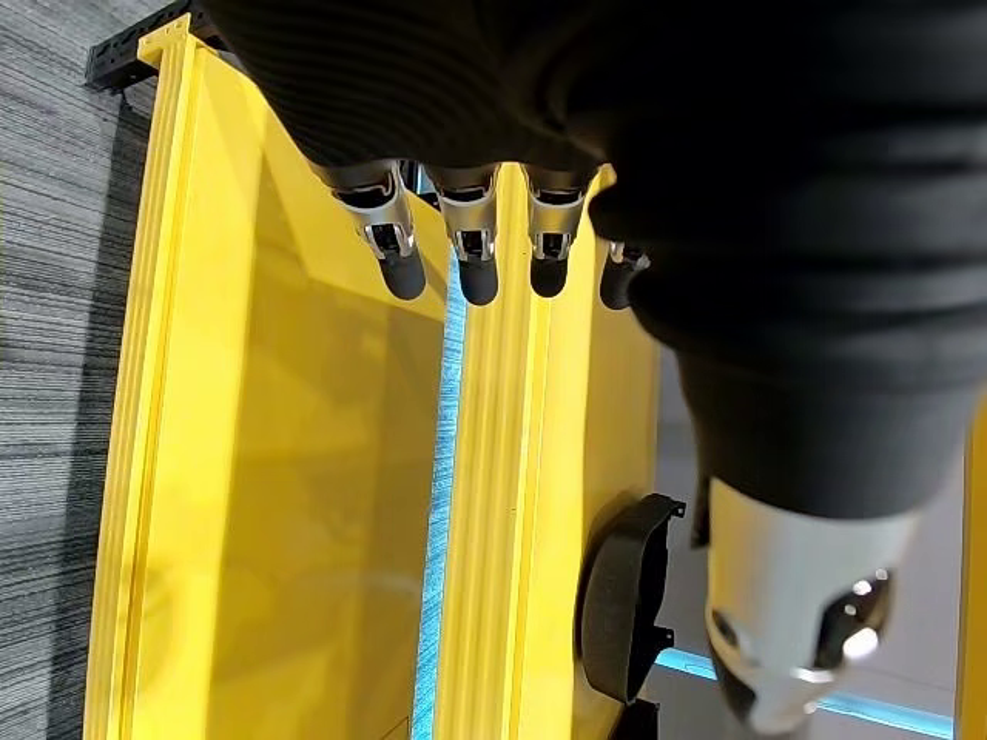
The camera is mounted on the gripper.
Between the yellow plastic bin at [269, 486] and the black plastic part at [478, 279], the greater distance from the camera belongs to the yellow plastic bin.
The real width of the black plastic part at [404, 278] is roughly 0.5 inches.
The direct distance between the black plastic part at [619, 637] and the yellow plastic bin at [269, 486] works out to 16.7 inches.
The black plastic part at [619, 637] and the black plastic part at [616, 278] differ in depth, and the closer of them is the black plastic part at [616, 278].
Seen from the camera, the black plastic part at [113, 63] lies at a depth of 20.7 inches.
